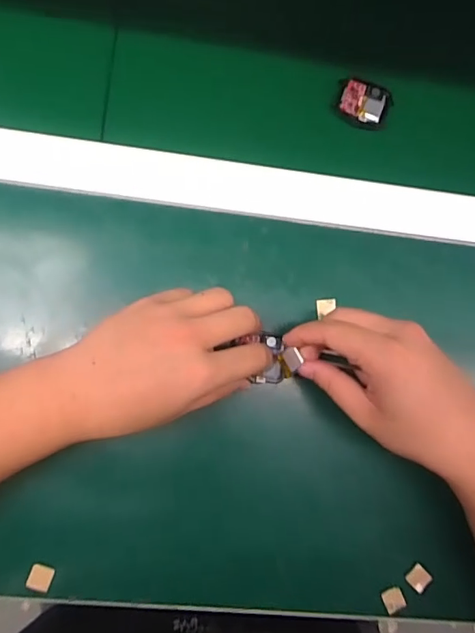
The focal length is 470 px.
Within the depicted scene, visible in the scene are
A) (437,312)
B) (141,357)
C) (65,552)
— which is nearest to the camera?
(141,357)

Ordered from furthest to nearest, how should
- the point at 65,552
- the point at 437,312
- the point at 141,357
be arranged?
1. the point at 437,312
2. the point at 65,552
3. the point at 141,357

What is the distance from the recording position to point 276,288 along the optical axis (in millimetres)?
377

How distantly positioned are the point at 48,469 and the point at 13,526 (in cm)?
4.3

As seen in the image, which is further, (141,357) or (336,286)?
(336,286)

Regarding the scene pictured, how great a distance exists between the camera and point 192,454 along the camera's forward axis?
14.41 inches

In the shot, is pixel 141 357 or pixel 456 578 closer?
pixel 141 357

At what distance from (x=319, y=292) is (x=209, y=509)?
0.188m

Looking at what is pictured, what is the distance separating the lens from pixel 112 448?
0.363 meters

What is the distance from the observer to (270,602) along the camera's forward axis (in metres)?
0.351

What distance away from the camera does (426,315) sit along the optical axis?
1.270 feet

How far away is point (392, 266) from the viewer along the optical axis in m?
0.389

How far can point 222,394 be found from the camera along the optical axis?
0.343m

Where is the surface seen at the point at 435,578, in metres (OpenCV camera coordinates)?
(0.152, 0.202, 0.366)

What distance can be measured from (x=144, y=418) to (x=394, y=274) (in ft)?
0.761

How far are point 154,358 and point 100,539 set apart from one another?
0.549 feet

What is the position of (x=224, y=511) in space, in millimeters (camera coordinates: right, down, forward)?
(-10, 149, 362)

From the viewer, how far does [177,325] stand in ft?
0.953

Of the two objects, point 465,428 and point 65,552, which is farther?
point 65,552

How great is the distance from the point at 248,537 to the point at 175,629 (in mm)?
80

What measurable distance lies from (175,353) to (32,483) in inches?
6.47

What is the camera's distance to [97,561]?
1.149 ft

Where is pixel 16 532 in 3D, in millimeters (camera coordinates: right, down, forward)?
(-158, 154, 339)
